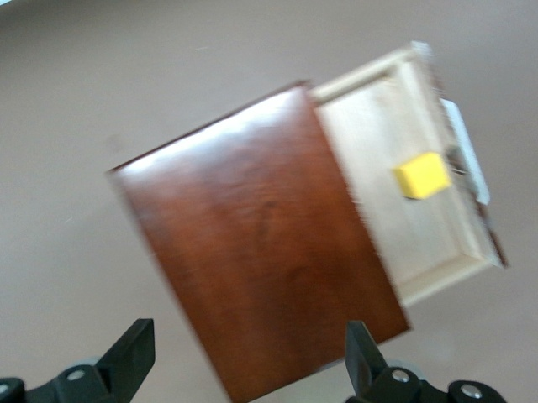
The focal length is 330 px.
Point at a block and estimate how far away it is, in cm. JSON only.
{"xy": [423, 176], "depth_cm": 44.7}
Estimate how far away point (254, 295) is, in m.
0.405
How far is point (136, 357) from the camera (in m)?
0.132
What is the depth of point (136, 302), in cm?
61.9
